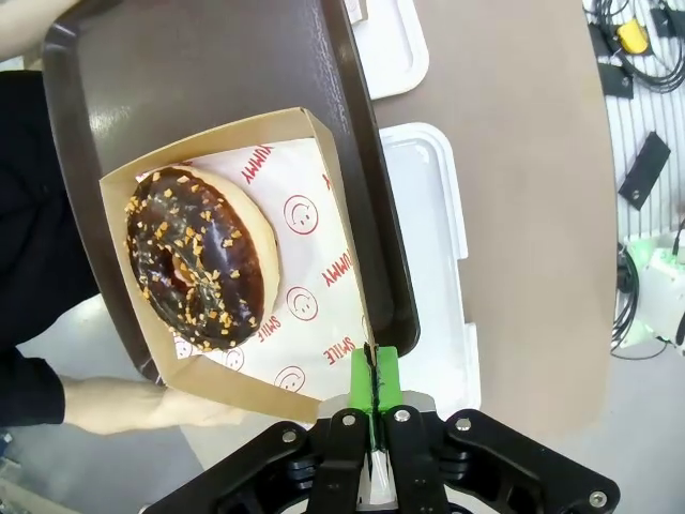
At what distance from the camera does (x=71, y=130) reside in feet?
0.976

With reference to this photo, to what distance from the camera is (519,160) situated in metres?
0.465

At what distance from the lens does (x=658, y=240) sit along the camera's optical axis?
0.588m

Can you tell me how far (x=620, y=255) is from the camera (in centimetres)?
60.7

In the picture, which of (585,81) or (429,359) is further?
(429,359)

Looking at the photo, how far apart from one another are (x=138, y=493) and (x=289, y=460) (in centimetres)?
309.7

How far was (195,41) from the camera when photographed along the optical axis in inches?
10.31

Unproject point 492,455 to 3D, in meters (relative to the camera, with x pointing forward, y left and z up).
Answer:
(0.086, -0.039, -0.050)

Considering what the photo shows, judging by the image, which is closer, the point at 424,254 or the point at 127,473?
the point at 424,254

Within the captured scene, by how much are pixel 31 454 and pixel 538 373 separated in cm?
404.7

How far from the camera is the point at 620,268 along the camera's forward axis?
23.87 inches

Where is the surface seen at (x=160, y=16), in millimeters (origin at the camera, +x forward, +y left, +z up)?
(259, 155, 209)

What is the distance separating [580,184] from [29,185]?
0.731 metres

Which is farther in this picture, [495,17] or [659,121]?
[659,121]

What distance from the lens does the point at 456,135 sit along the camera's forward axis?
18.29 inches

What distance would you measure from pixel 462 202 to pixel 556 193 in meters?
0.137

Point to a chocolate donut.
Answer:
(199, 270)

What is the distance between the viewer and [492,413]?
1.944 ft
